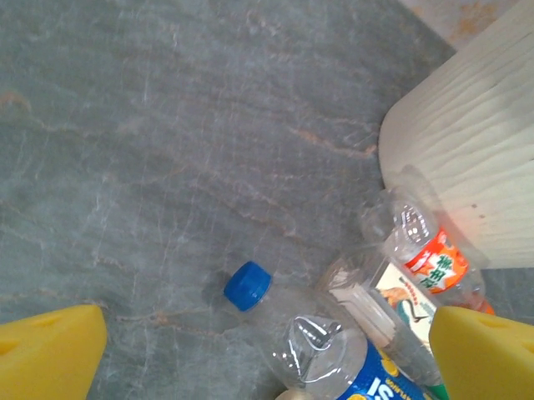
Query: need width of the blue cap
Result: About 0.030 m
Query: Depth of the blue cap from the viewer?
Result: About 0.206 m
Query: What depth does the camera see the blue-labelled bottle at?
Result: About 0.204 m
